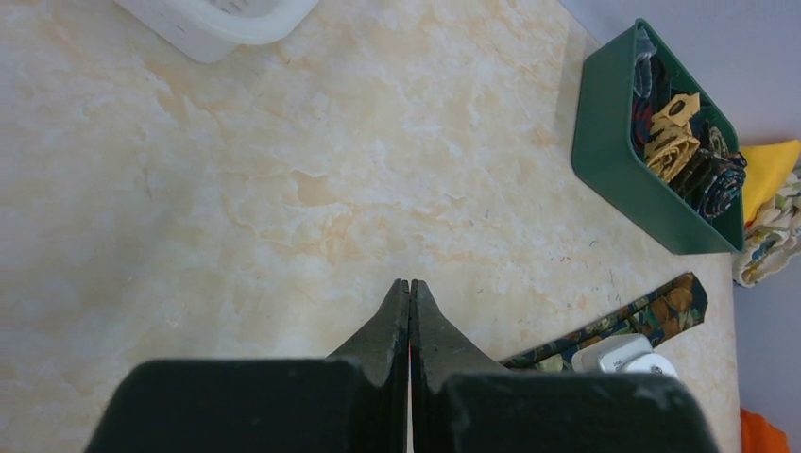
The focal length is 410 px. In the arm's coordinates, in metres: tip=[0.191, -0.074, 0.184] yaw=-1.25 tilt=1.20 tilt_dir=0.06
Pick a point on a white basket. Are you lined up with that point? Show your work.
White basket: pixel (204, 25)
Spot straight below the gripper: (270, 303)
Offset right in the image ≈ -0.073 m
Offset up in the image ≈ 0.127 m
Image right, in the arm's axes = (cos(yaw), sin(yaw)) = (cos(-1.25), sin(-1.25)) = (0.315, -0.949)
Image up, in the arm's axes = (-sin(yaw), cos(yaw)) = (0.949, 0.315)
Move = offset right × image right + offset up × image up = -0.073 × (0.315, -0.949) + 0.127 × (0.949, 0.315) = (0.098, 0.109) m
Goal = tip + move = (0.191, -0.074) + (0.098, 0.109) = (0.289, 0.035) m
Length of the move = √(0.098² + 0.109²) = 0.147 m
Lined up (within 0.02 m)? 0.147 ≥ 0.02, so no
